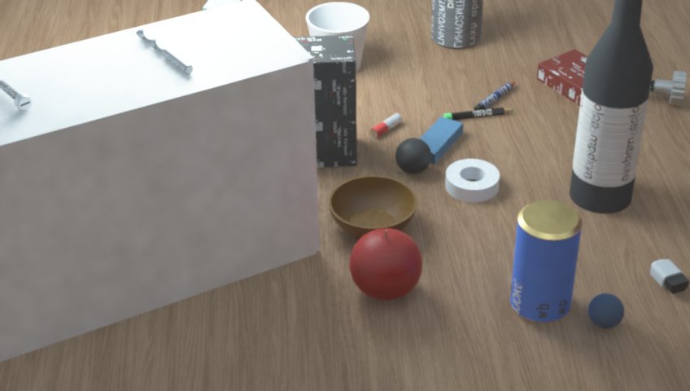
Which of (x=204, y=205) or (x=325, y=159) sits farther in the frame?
(x=325, y=159)

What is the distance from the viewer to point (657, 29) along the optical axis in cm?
178.1

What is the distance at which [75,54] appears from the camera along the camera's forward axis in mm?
1224

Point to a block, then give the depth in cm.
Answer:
(442, 137), 152.1 cm

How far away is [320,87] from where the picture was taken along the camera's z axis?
4.683ft

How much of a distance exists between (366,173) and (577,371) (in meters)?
0.41

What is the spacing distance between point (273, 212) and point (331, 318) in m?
0.14

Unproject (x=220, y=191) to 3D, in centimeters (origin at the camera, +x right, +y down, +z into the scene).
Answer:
(-13.2, -0.4, 124.3)

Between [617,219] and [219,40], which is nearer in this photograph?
[219,40]

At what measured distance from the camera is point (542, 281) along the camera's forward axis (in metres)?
1.22

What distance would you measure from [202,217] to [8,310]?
0.22 m

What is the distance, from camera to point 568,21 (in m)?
1.81

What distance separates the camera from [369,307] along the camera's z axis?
1283 mm

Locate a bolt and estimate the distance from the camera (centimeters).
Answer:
(18,98), 112.8 centimeters

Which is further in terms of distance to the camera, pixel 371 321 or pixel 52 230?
pixel 371 321

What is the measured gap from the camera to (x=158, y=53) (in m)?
1.22

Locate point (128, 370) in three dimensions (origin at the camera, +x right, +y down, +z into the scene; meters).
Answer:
(-0.225, 0.181, 1.211)

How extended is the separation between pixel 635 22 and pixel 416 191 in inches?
13.44

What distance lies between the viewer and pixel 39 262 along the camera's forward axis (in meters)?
1.18
